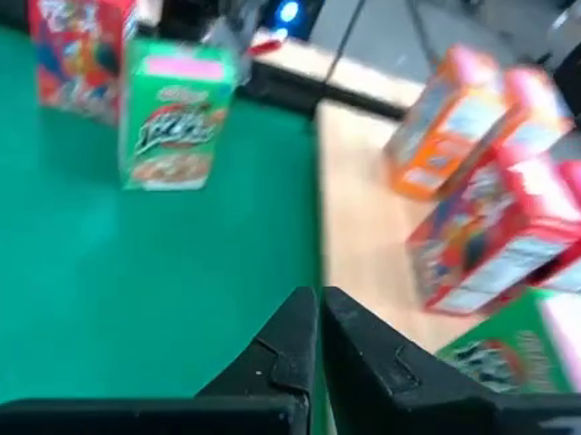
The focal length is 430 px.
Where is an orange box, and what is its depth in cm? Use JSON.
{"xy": [456, 110], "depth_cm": 34.6}
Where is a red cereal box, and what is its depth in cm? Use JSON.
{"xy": [504, 223], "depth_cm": 27.8}
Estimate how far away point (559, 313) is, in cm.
20.6
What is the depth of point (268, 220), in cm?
40.6
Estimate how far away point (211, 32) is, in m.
0.474
